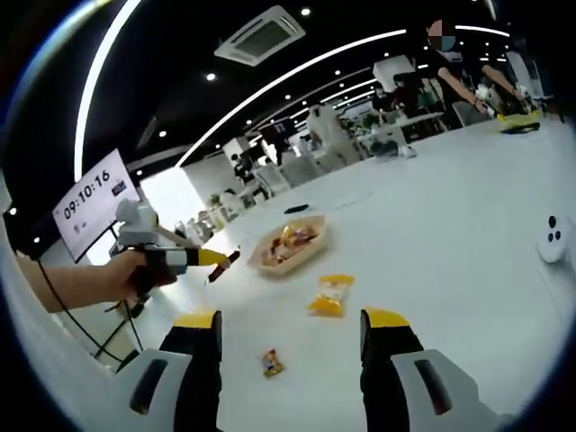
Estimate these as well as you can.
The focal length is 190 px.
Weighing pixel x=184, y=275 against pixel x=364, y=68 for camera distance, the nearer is pixel x=184, y=275.
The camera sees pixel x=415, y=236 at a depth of 0.9 feet.
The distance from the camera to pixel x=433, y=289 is 0.6 feet.
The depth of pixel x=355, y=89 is 15.6 feet.
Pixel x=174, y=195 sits 14.9 feet from the camera.
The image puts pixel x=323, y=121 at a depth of 6.9 feet.
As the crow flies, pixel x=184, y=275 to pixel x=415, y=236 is 2.7 feet.
